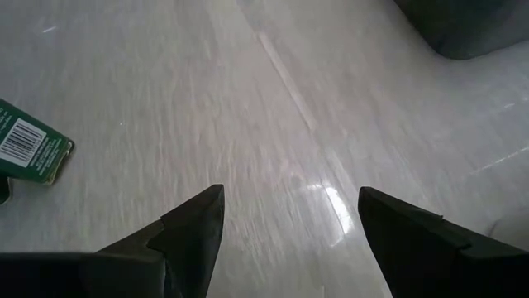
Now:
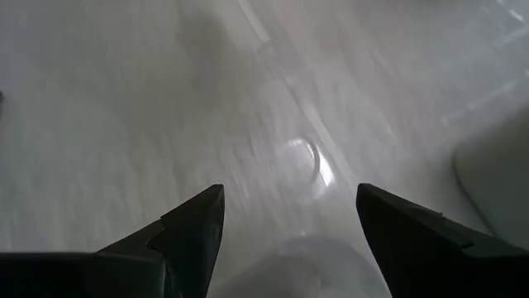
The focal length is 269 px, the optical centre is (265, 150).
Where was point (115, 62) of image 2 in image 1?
[170, 123]
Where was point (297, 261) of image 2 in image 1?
out of view
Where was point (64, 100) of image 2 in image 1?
[123, 154]
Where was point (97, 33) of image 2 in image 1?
[157, 97]
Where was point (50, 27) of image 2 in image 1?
[119, 90]
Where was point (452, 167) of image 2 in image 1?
hidden
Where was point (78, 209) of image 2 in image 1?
hidden
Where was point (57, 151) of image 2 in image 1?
[112, 200]
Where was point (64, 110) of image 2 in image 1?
[122, 163]
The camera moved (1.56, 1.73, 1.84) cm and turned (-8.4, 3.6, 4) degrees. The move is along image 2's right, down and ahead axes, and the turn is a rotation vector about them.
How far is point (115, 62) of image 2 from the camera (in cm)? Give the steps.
In image 1: (170, 123)
Lens distortion: small
Without the rotation = (170, 123) rotated by (8.4, -3.6, -4) degrees = (145, 89)
Parallax in x = 145 − 115 = 30 px
Pixels from centre = 145 − 265 = -120 px
Depth = (focal length × move right − pixels from centre × move ahead) ÷ parallax = (269 × 1.56 − (-120) × 1.84) ÷ 30 = (419.64 − (-220.8)) ÷ 30 = 640.44 ÷ 30 = 21.3 cm
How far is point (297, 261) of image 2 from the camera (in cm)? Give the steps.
In image 1: out of view, so can't triangulate
Depth by eye ≈ 16.4 cm
